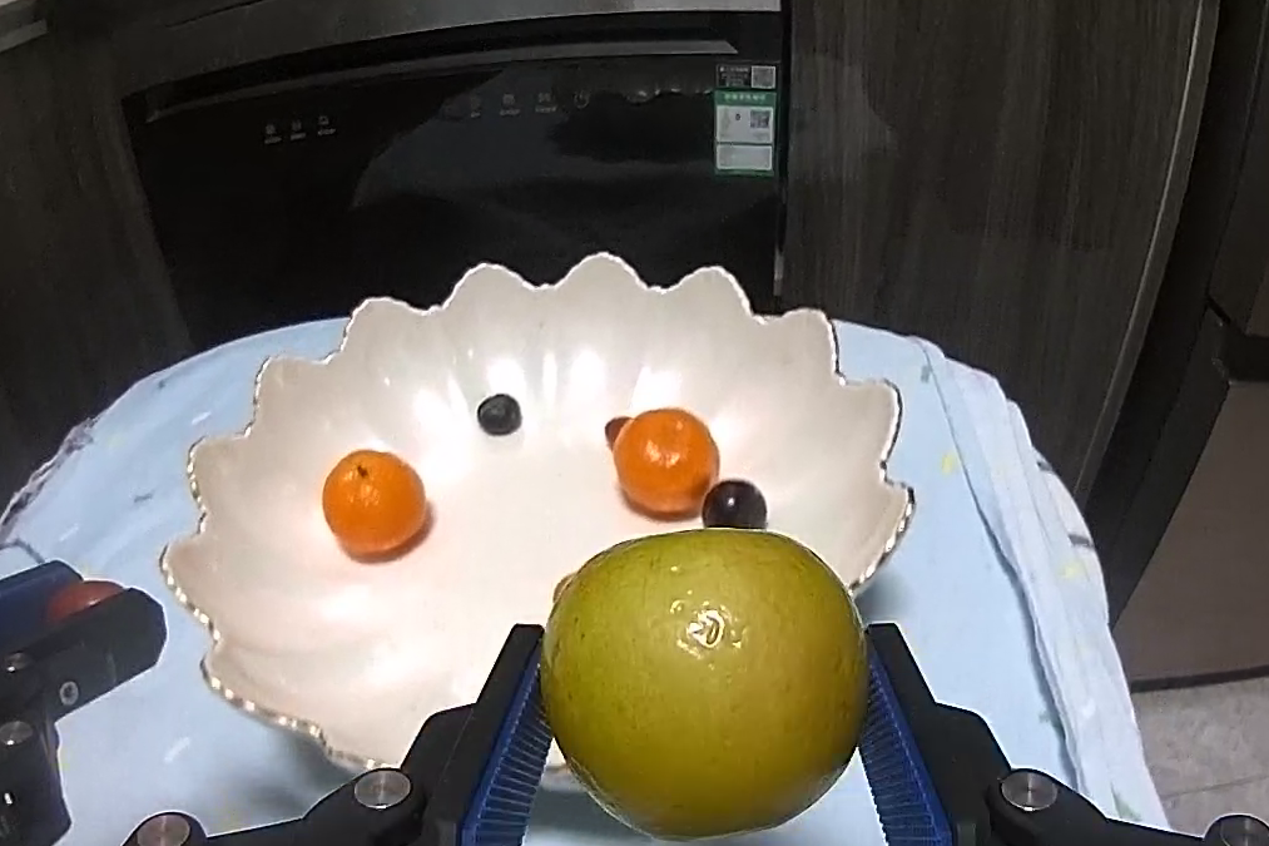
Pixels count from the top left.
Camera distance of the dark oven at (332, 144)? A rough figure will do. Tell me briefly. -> The dark oven at (332, 144) sits about 544 mm away.
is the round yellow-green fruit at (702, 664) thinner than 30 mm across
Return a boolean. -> False
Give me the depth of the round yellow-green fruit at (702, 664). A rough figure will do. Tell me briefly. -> Estimated at 88 mm.
